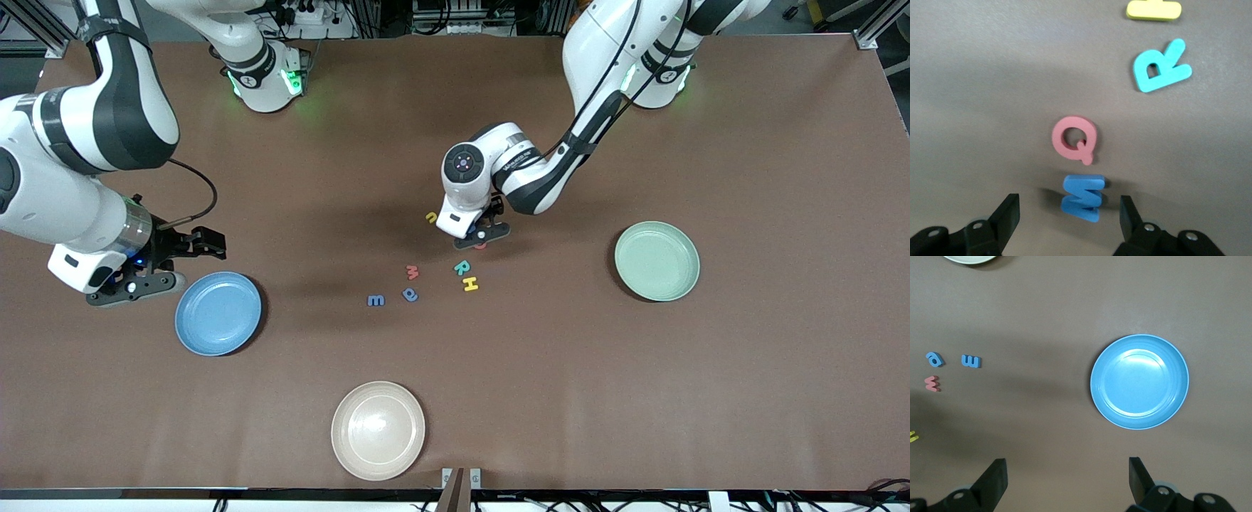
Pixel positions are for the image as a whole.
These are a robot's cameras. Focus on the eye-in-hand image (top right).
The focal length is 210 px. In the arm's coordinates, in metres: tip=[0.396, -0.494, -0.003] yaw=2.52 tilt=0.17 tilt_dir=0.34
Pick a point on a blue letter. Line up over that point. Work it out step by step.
Blue letter: at (1082, 197)
Where the gripper would land: (1069, 208)
Offset right in the image ~ 0.011 m
Offset up in the image ~ 0.010 m
Image right, in the arm's axes = (cos(yaw), sin(yaw)) = (cos(2.52), sin(2.52)) = (-0.813, 0.582)
Image up, in the arm's axes = (-sin(yaw), cos(yaw)) = (-0.582, -0.813)
Move = offset right * image right + offset up * image up = 0.011 * (-0.813, 0.582) + 0.010 * (-0.582, -0.813) = (-0.015, -0.002) m
Target = tip + move = (0.396, -0.494) + (-0.015, -0.002) = (0.381, -0.496) m
Distance to move = sqrt((-0.015)**2 + (-0.002)**2) = 0.015 m
Lined up before moving (within 0.02 m)? 0.015 < 0.02, so yes
